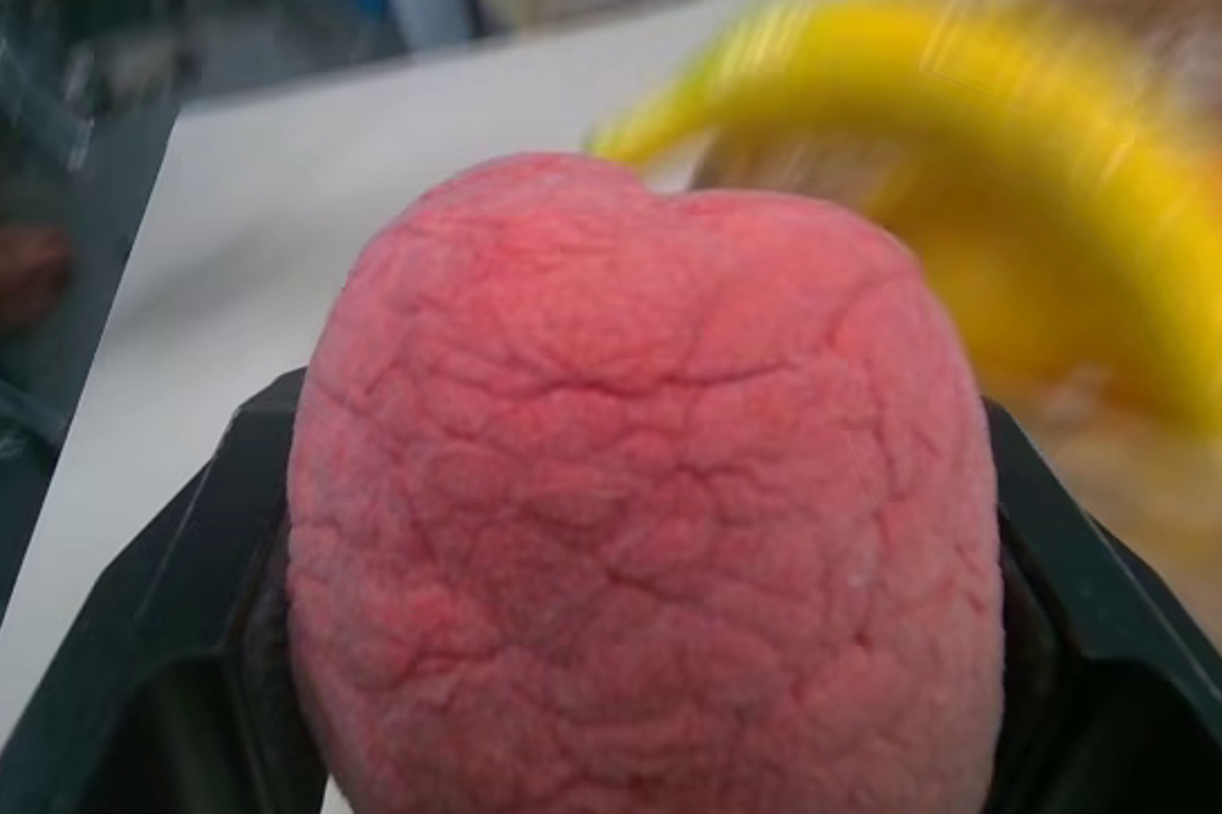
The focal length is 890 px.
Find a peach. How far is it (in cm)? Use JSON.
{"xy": [640, 528], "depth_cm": 5.2}
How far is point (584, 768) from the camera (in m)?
0.052
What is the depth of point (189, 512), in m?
0.066
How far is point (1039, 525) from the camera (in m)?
0.066
